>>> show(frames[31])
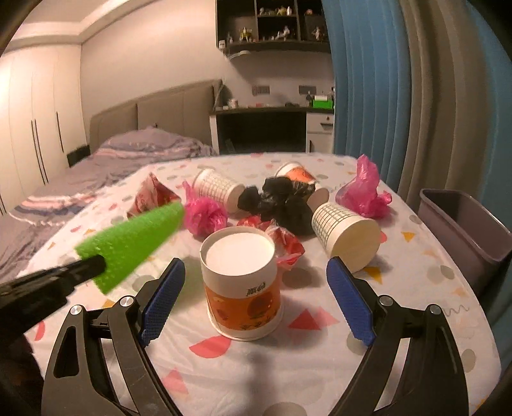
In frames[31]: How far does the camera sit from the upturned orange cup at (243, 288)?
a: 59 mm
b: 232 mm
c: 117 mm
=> c
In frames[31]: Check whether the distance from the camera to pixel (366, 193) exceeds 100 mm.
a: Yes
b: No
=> a
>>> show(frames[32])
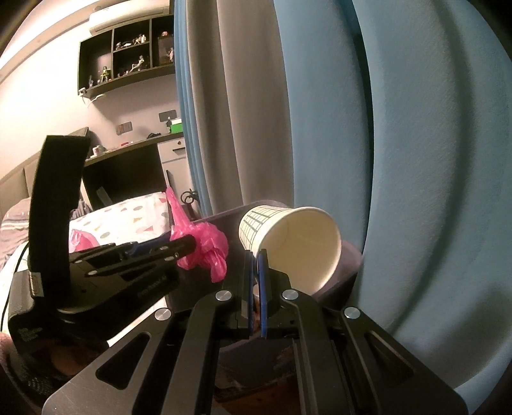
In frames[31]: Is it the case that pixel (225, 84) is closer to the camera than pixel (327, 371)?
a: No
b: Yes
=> a
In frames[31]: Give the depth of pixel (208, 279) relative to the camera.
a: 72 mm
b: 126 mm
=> b
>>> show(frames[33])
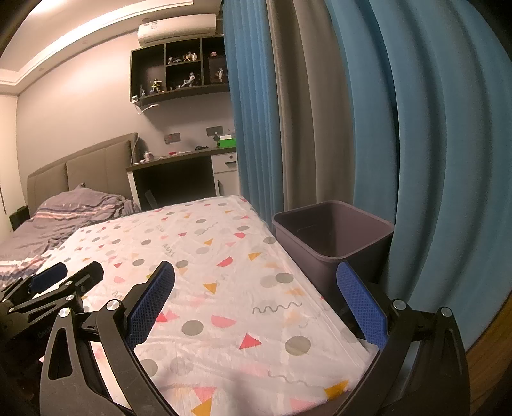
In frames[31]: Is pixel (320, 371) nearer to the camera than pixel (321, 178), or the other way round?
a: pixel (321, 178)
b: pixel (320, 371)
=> b
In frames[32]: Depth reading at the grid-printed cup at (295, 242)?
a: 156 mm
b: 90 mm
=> a
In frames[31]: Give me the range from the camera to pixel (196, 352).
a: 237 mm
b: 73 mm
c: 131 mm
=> c
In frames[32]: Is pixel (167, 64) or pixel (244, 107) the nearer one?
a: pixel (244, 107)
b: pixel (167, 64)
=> a
